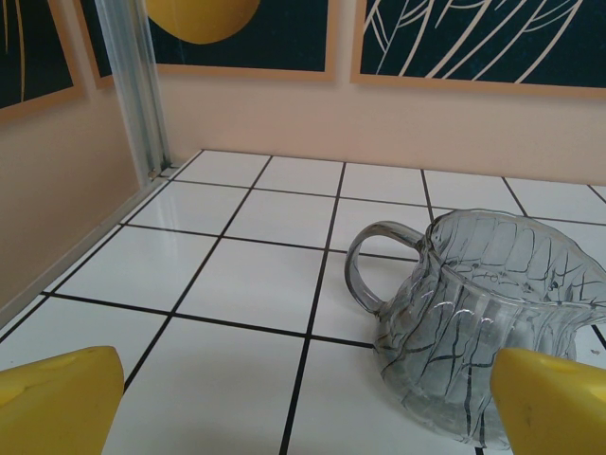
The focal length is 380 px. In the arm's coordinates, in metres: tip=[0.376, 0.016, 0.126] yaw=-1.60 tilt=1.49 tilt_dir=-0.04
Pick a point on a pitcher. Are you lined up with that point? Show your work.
Pitcher: at (499, 280)
Where the gripper would land if lowered straight down: below the picture
Error right in the picture: about 0.126 m
Error up in the picture: about 0.123 m
Picture right, in the arm's axes = (cos(yaw), sin(yaw)) = (cos(-1.60), sin(-1.60)) = (-0.029, -1.000)
Picture up, in the arm's axes = (-sin(yaw), cos(yaw)) = (1.000, -0.029)
Move = error right * picture right + error up * picture up = 0.126 * (-0.029, -1.000) + 0.123 * (1.000, -0.029) = (0.119, -0.130) m
New position = tip + move = (0.376, 0.016) + (0.119, -0.130) = (0.495, -0.114) m
Length of the move = sqrt(0.119^2 + (-0.130)^2) = 0.176 m
Lined up (within 0.02 m)? 0.176 >= 0.02, so no
